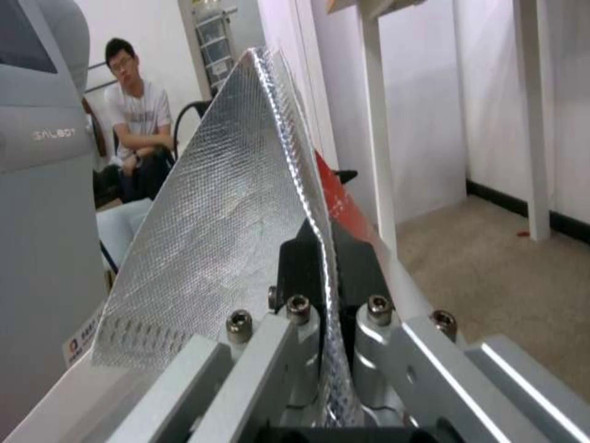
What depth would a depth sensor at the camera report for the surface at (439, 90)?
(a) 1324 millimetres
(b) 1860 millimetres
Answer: (a)
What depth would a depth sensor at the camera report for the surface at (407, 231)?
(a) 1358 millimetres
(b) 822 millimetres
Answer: (a)
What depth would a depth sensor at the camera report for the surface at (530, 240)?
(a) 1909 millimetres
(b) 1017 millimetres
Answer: (b)
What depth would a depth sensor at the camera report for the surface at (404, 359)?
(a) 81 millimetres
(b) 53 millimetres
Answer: (a)
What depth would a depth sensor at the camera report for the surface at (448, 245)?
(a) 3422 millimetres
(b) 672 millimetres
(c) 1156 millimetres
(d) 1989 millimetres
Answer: (c)
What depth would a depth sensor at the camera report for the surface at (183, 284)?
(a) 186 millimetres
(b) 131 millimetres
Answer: (a)
